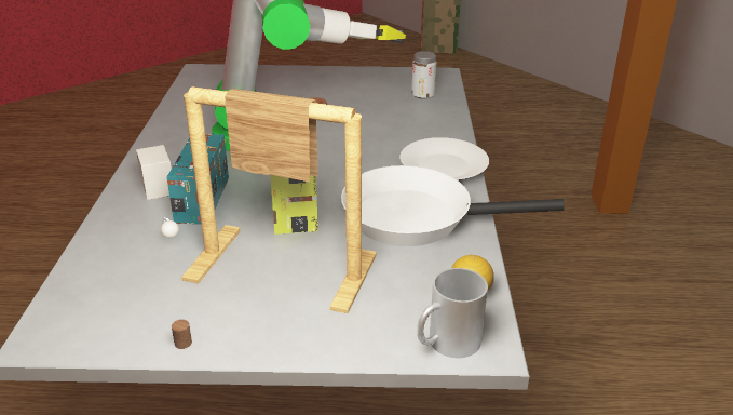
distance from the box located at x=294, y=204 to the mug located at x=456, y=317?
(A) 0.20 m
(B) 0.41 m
B
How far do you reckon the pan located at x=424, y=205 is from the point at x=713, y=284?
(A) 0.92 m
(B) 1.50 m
B
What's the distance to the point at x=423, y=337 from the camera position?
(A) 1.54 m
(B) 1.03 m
B
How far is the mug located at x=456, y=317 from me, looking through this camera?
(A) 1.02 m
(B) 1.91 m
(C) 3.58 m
A
